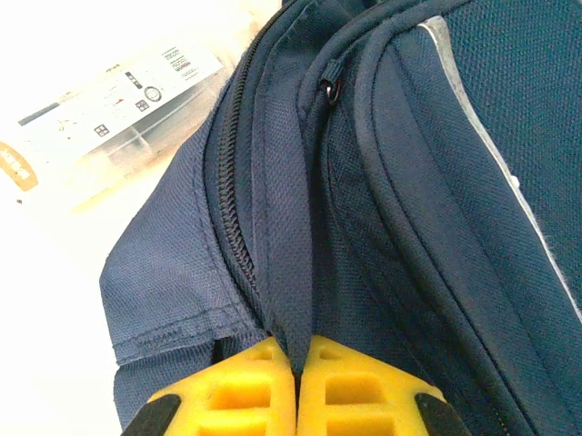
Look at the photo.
> Estimate how far from the lens point (x=28, y=276) is.
A. 0.321m
B. 0.159m
B
> So how far away from us is point (x=184, y=218) in this picture?
A. 0.103m
B. 0.064m
A
> I'm wondering how far point (x=222, y=162) is from point (x=301, y=240).
A. 0.031m
B. 0.015m
A
> At what distance from the camera does point (x=224, y=368) appear?
A. 0.044m
B. 0.073m
C. 0.027m
B
